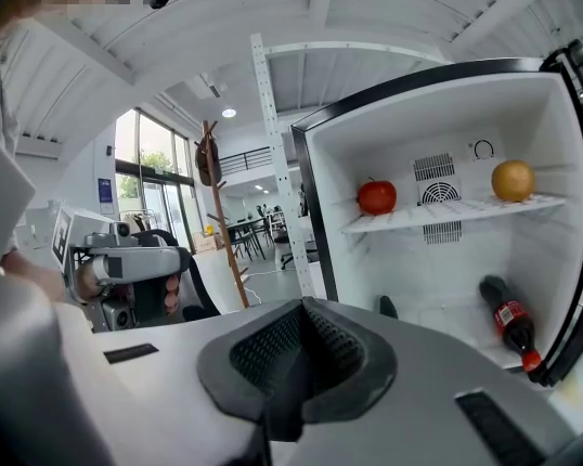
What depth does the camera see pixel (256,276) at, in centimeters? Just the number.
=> 234
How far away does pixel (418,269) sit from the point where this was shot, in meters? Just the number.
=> 0.33
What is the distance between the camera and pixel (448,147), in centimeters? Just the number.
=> 22
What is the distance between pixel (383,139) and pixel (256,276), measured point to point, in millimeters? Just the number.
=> 2350
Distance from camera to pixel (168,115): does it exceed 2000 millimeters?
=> yes
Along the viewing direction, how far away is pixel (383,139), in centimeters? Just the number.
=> 24
